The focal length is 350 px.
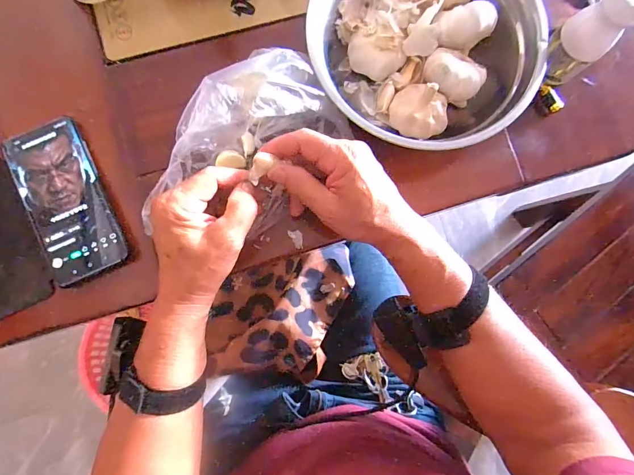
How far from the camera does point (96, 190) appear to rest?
35.4 cm

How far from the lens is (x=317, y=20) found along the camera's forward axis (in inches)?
13.38

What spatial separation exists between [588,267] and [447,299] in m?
0.536

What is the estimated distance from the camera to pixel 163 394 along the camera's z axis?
0.983 feet

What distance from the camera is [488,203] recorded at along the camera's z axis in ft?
3.716

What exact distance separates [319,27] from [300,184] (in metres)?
0.163

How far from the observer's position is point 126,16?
0.390 meters

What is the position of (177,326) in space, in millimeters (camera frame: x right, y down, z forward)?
(-120, 76, 303)

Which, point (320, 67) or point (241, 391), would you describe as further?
point (241, 391)

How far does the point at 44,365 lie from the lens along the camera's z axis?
1007 millimetres

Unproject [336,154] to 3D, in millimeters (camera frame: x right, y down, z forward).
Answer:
(16, -69, 293)

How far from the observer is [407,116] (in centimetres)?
35.4

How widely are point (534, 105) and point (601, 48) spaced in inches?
2.83

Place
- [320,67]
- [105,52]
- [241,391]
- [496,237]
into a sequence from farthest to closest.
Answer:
1. [496,237]
2. [241,391]
3. [105,52]
4. [320,67]

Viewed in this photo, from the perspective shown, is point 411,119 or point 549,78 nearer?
point 411,119

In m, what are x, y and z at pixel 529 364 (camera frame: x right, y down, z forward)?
(0.185, 0.111, 0.307)

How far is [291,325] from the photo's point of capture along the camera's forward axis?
1.607 feet

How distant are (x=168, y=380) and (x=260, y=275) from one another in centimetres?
28.8

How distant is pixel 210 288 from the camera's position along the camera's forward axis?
0.999 ft

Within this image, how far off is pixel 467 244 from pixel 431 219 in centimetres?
14.1

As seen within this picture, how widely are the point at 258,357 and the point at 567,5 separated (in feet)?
1.922

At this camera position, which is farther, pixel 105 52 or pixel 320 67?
pixel 105 52

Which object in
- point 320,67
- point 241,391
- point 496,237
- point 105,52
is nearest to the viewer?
point 320,67
